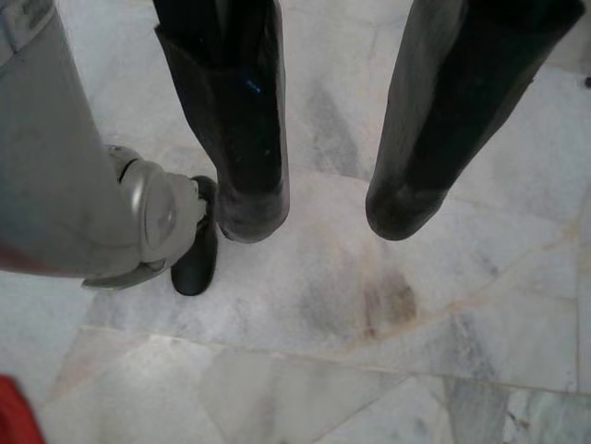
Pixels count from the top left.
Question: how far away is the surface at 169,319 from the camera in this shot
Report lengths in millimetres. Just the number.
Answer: 567

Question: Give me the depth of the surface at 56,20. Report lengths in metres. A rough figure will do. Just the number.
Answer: 0.14

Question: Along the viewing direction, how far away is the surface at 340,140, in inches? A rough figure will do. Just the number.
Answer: 25

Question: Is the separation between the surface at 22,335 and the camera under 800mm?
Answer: yes

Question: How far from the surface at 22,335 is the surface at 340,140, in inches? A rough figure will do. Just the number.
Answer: 23

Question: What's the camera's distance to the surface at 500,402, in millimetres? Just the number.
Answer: 610

